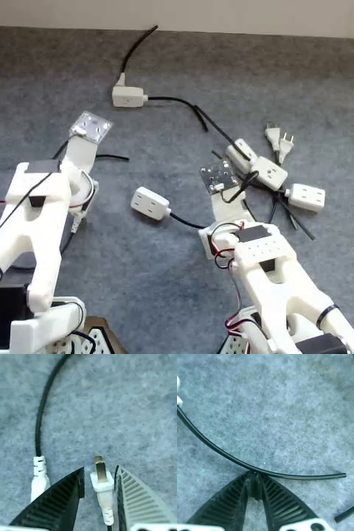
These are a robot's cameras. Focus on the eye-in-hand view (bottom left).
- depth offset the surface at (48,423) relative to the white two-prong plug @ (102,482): 0.9 inches
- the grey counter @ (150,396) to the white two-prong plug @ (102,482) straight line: 2.5 inches
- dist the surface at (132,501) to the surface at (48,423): 3.2 inches
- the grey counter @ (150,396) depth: 4.9 inches
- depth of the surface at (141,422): 5.1 inches
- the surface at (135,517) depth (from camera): 3.2 inches
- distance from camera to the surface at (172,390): 4.8 inches
